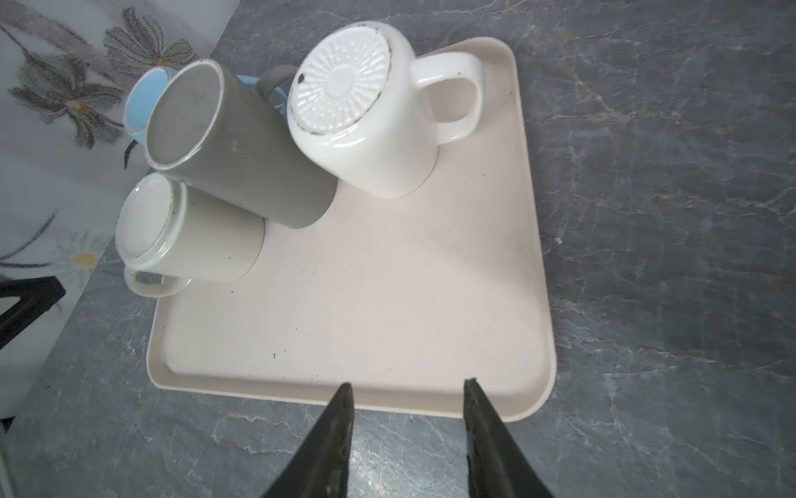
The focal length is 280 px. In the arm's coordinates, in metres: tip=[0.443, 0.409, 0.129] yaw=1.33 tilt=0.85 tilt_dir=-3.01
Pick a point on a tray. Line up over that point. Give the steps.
Tray: pixel (396, 298)
Where the gripper would land: (465, 367)
Error right in the image: about -0.049 m
Error up in the image: about 0.046 m
Image right, in the arm's axes = (cos(yaw), sin(yaw)) = (cos(1.33), sin(1.33)) = (0.238, 0.971)
Image up, in the arm's axes = (-sin(yaw), cos(yaw)) = (-0.971, 0.238)
Move = error right * image right + error up * image up = -0.049 * (0.238, 0.971) + 0.046 * (-0.971, 0.238) = (-0.056, -0.037) m
New position = tip + move = (0.443, 0.409) + (-0.056, -0.037) = (0.387, 0.372) m
Length of the move = sqrt((-0.056)^2 + (-0.037)^2) = 0.067 m
Lined up before moving (within 0.02 m)? 0.067 >= 0.02, so no
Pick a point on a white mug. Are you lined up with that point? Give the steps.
White mug: pixel (186, 235)
Where the gripper would land: (465, 367)
Error right in the image: about -0.200 m
Error up in the image: about 0.091 m
Image right, in the arm's axes = (cos(yaw), sin(yaw)) = (cos(1.33), sin(1.33)) = (0.238, 0.971)
Image up, in the arm's axes = (-sin(yaw), cos(yaw)) = (-0.971, 0.238)
Move = error right * image right + error up * image up = -0.200 * (0.238, 0.971) + 0.091 * (-0.971, 0.238) = (-0.136, -0.173) m
New position = tip + move = (0.443, 0.409) + (-0.136, -0.173) = (0.307, 0.236) m
Length of the move = sqrt((-0.136)^2 + (-0.173)^2) = 0.220 m
Lined up (within 0.02 m)? 0.220 >= 0.02, so no
